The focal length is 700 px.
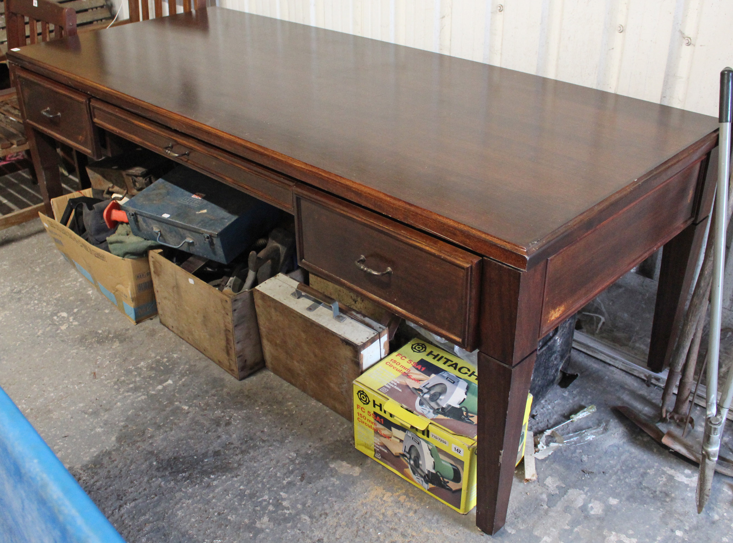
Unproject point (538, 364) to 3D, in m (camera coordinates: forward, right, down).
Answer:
(1.87, 0.46, 0.25)

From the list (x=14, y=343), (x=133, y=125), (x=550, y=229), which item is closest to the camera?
(x=550, y=229)

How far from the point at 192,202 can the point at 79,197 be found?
0.63 metres

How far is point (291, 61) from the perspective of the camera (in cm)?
212

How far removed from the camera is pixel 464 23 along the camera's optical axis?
208cm

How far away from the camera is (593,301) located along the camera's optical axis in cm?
223

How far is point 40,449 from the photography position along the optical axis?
2.61ft

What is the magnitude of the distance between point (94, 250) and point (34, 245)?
26.6 inches

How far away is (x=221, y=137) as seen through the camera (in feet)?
5.35

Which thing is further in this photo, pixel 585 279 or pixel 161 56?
pixel 161 56

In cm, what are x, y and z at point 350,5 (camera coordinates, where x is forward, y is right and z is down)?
(238, -6, -91)

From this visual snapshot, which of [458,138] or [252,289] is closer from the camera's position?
[458,138]

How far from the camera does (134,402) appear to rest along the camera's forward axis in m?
2.03

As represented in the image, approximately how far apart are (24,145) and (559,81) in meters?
1.94

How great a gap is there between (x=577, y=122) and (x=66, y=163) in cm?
256

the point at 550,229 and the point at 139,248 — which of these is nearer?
the point at 550,229

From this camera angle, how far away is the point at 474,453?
5.10 feet

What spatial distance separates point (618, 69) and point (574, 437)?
97cm

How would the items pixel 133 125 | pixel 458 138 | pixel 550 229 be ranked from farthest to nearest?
pixel 133 125, pixel 458 138, pixel 550 229

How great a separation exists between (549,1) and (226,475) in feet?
4.93

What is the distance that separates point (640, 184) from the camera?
134 centimetres

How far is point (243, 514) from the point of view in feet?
5.48

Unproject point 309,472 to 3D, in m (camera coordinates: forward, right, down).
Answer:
(1.78, -0.15, 0.51)
